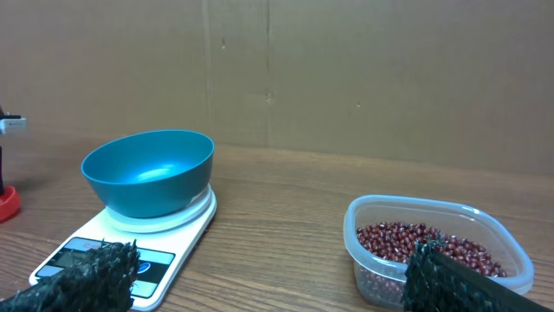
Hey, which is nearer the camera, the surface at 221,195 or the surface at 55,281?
surface at 55,281

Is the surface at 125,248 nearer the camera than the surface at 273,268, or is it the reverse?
surface at 125,248

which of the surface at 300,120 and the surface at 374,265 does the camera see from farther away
surface at 300,120

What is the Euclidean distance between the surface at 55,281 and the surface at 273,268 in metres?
0.287

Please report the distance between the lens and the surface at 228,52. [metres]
0.594

